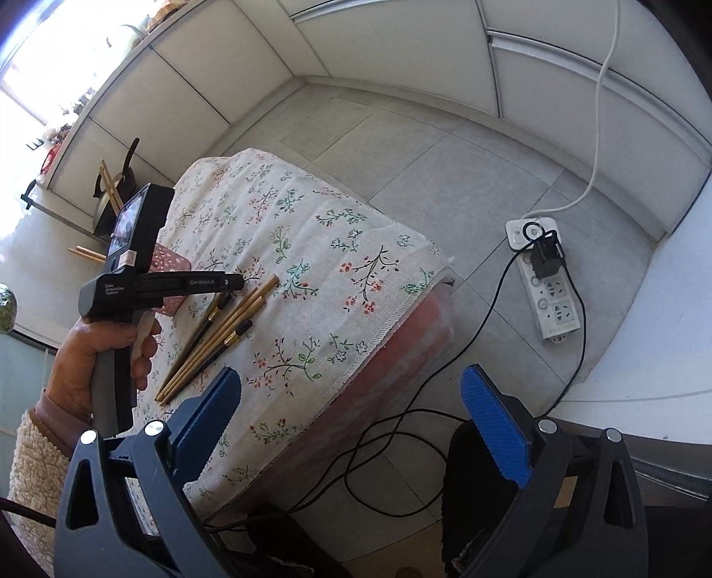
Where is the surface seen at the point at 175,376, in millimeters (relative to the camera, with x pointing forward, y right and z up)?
(295, -231, -108)

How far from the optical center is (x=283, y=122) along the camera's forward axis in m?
1.01

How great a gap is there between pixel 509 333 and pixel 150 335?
0.48m

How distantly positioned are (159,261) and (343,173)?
539mm

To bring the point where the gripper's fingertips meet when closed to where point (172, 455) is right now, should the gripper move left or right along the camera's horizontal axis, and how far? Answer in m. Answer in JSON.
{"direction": "left", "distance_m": 0.056}

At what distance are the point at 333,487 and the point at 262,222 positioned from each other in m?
0.46

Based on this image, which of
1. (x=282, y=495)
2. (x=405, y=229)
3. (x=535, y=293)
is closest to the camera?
(x=405, y=229)

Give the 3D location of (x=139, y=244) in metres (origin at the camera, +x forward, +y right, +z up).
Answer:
(0.167, -0.169, 0.039)

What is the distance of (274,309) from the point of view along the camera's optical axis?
0.854ft

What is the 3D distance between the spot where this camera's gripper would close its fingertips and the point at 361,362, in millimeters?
79

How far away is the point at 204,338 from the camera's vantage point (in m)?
0.30

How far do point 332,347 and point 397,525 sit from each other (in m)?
0.38

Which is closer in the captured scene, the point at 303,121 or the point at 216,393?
the point at 216,393

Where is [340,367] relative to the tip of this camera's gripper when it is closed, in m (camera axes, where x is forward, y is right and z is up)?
(0.083, -0.010, -0.021)

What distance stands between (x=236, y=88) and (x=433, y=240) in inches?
47.46

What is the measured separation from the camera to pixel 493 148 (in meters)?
0.52

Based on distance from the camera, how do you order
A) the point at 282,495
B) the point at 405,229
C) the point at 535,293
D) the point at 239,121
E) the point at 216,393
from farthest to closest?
the point at 239,121, the point at 282,495, the point at 535,293, the point at 405,229, the point at 216,393

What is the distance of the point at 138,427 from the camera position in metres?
0.31

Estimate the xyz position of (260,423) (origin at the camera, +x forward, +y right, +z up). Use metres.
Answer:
(0.219, -0.083, -0.117)

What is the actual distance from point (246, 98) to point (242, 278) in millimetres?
1241

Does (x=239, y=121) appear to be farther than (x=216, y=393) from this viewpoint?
Yes

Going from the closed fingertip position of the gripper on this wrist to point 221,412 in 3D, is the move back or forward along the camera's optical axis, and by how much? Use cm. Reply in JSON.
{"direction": "back", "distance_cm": 3.7}

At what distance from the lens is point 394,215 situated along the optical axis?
57.2cm

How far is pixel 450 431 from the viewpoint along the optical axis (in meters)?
0.38

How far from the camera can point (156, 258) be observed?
30.5cm

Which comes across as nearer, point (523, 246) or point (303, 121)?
point (523, 246)

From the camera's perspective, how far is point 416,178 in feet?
1.91
